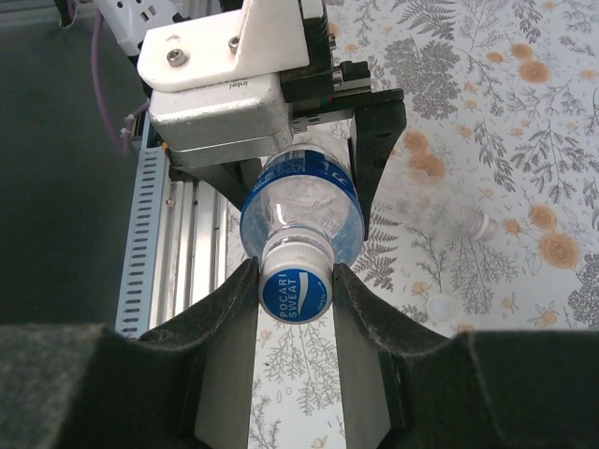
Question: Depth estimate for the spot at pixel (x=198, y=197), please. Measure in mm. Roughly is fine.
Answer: 482 millimeters

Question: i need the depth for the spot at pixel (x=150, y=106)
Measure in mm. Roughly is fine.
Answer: 113 millimeters

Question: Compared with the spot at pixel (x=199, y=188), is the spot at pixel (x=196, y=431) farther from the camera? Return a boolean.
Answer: false

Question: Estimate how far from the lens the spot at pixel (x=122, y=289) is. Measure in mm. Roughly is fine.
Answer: 440 millimeters

